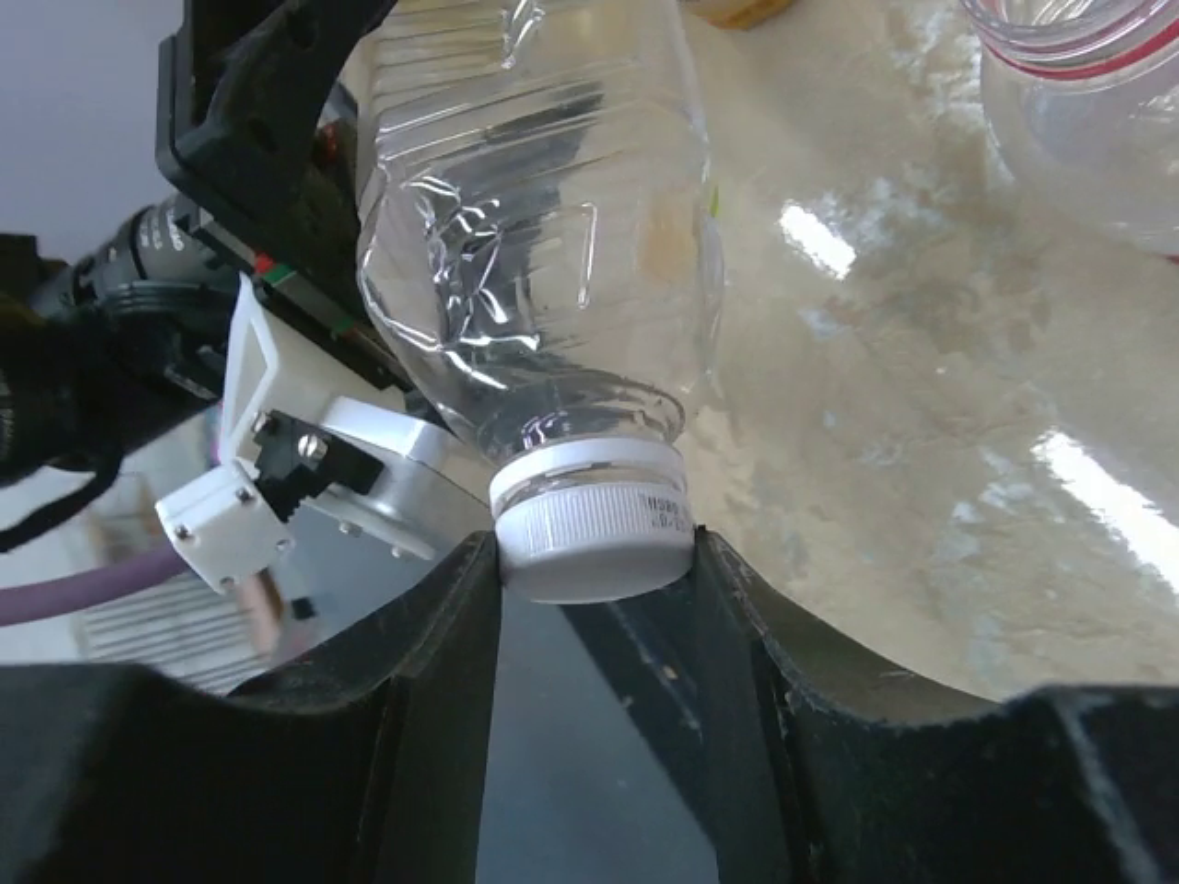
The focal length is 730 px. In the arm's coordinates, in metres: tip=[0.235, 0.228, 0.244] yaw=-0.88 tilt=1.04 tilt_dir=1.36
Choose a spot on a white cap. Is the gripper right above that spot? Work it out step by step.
White cap: pixel (603, 542)
Where the gripper would land: (597, 540)
Gap right in the picture: about 0.014 m
Gap up in the picture: about 0.004 m
Picture right, in the arm's axes = (cos(yaw), sin(yaw)) = (cos(-0.88), sin(-0.88)) = (0.637, -0.771)
Picture up, in the arm's axes = (-sin(yaw), cos(yaw)) = (0.771, 0.637)
Move = gap right * picture right + gap up * picture up = 0.014 * (0.637, -0.771) + 0.004 * (0.771, 0.637) = (0.012, -0.008) m
Target = tip + move = (0.235, 0.228) + (0.012, -0.008) = (0.247, 0.220) m
Distance to move = sqrt(0.012^2 + (-0.008)^2) = 0.014 m
Lined up (within 0.02 m)? 0.014 < 0.02, so yes
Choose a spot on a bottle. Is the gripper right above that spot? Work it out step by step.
Bottle: pixel (542, 275)
Where the gripper would land: (597, 540)
Gap right in the picture: about -0.002 m
Gap up in the picture: about 0.052 m
Picture right, in the arm's axes = (cos(yaw), sin(yaw)) = (cos(-0.88), sin(-0.88)) = (0.637, -0.771)
Picture up, in the arm's axes = (-sin(yaw), cos(yaw)) = (0.771, 0.637)
Move = gap right * picture right + gap up * picture up = -0.002 * (0.637, -0.771) + 0.052 * (0.771, 0.637) = (0.039, 0.035) m
Target = tip + move = (0.235, 0.228) + (0.039, 0.035) = (0.274, 0.263) m
Distance to move = sqrt(0.039^2 + 0.035^2) = 0.052 m
Lined up (within 0.02 m)? 0.052 >= 0.02, so no
